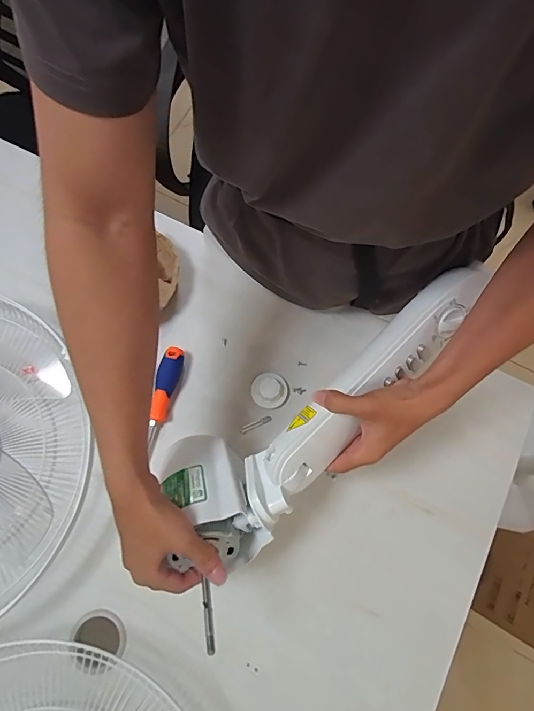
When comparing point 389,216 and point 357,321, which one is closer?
point 389,216

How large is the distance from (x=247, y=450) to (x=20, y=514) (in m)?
0.306

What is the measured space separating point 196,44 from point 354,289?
0.334 m

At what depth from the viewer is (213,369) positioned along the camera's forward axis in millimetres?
627

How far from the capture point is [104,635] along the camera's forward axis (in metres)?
0.522

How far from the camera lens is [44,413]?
592 millimetres

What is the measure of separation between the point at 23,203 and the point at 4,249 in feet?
0.541

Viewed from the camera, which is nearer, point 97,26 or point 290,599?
point 97,26

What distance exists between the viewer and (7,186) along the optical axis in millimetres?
1338

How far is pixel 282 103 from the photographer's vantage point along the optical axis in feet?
0.908

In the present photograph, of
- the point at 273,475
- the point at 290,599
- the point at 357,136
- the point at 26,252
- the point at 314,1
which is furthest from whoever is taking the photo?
the point at 26,252

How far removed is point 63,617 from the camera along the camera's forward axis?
52.7 cm

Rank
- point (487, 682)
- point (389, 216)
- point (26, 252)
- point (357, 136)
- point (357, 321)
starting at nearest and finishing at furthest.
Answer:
point (357, 136)
point (389, 216)
point (357, 321)
point (487, 682)
point (26, 252)

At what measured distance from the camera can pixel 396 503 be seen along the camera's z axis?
0.564 metres

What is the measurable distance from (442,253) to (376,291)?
0.088 m

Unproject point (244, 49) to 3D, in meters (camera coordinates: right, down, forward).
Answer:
(-0.013, -0.177, 0.245)

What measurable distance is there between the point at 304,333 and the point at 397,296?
0.155m

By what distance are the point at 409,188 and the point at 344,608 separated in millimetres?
488

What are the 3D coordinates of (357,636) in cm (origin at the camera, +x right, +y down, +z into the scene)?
(11.1, 34.3, 51.7)

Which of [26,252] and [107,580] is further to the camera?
[26,252]

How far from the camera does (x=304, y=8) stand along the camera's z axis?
21.6 cm

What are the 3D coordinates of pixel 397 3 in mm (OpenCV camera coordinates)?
(64, -173, 209)

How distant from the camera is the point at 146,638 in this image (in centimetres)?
52.5
